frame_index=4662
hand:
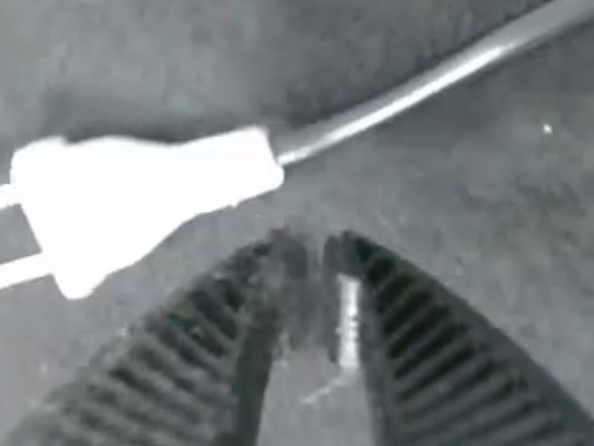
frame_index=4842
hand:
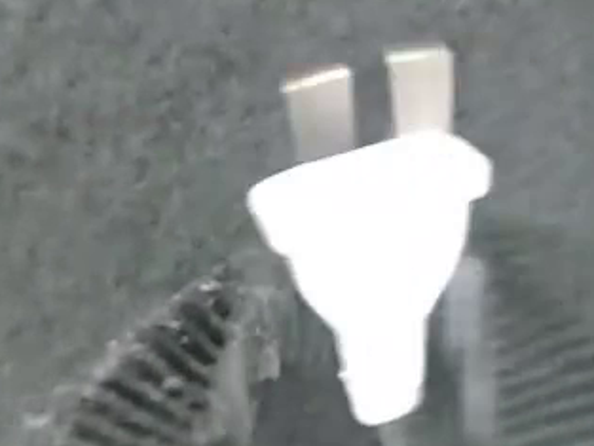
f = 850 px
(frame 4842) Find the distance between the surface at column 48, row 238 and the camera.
108mm
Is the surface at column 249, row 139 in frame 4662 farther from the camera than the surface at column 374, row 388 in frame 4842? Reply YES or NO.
YES
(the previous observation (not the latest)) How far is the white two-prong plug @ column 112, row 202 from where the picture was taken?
137mm
